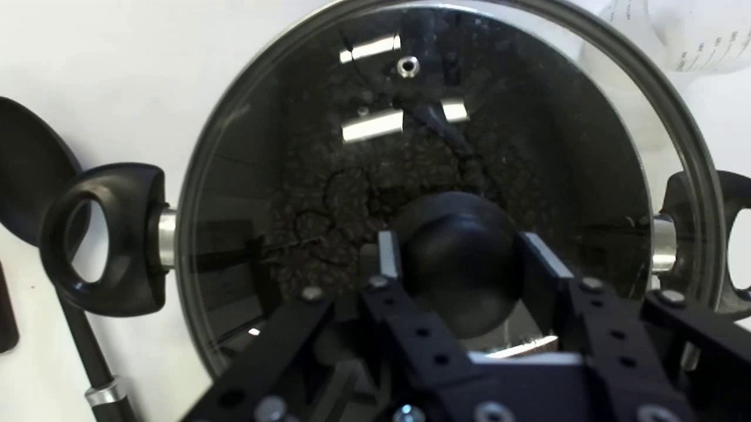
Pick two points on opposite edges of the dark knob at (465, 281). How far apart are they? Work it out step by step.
True span: about 5.9 cm
Edge pixels: (448, 191), (476, 336)
Span in pixels = sqrt((476 - 448)^2 + (336 - 191)^2) = 148 px
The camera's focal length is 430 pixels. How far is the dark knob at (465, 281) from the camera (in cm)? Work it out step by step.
Depth = focal length * true span / span in pixels = 430 * 5.9 / 148 = 17.1 cm
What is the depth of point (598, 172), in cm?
22.0
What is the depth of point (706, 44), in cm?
29.6
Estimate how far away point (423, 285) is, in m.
0.158
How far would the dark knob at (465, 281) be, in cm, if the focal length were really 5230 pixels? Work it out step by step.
Depth = focal length * true span / span in pixels = 5230 * 5.9 / 148 = 208.5 cm
